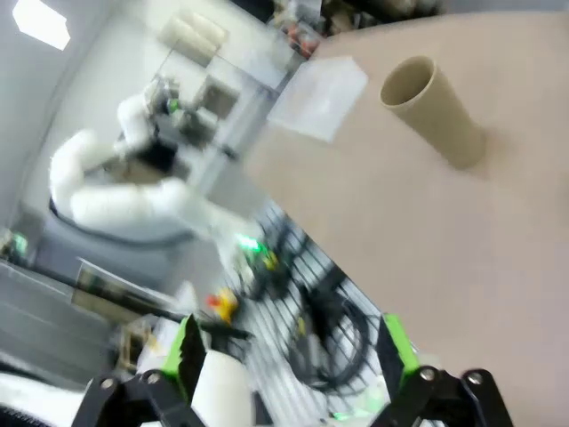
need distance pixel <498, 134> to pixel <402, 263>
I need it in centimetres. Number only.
23.4
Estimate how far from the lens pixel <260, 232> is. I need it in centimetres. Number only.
106.6
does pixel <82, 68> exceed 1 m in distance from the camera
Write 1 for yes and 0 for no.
1
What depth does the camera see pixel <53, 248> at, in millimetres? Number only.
3572
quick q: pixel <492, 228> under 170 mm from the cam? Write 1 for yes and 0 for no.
0
